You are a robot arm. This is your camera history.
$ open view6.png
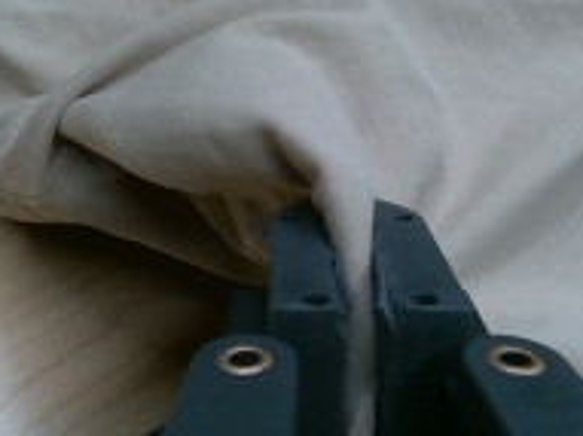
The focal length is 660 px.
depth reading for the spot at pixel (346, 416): 8.4 cm
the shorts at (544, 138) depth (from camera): 16.6 cm
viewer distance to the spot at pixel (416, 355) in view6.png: 8.0 cm
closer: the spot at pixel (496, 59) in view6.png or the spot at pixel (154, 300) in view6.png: the spot at pixel (496, 59) in view6.png
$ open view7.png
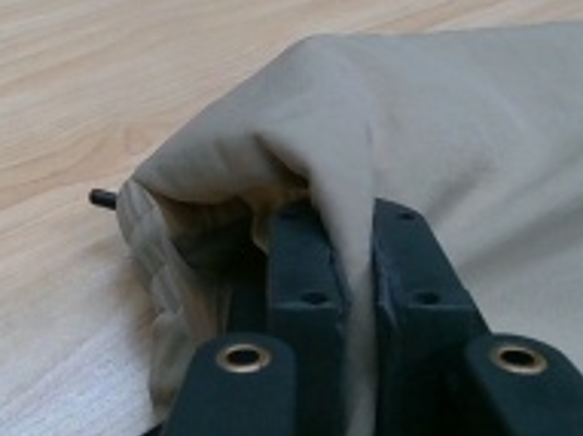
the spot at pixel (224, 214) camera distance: 13.7 cm
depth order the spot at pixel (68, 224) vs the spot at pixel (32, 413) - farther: the spot at pixel (68, 224)
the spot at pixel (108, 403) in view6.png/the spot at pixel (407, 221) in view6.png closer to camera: the spot at pixel (407, 221) in view6.png
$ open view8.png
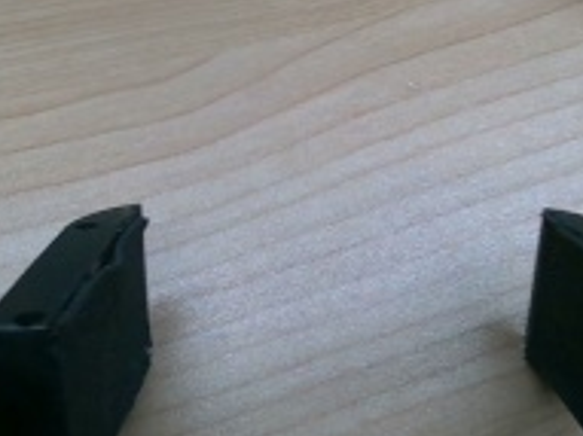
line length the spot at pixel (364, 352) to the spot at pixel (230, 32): 7.4 cm
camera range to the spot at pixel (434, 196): 12.1 cm
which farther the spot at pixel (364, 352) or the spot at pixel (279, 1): the spot at pixel (279, 1)
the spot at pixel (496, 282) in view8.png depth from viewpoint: 11.3 cm
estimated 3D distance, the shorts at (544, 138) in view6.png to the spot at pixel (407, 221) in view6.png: 7.7 cm
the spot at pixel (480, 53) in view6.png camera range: 17.5 cm
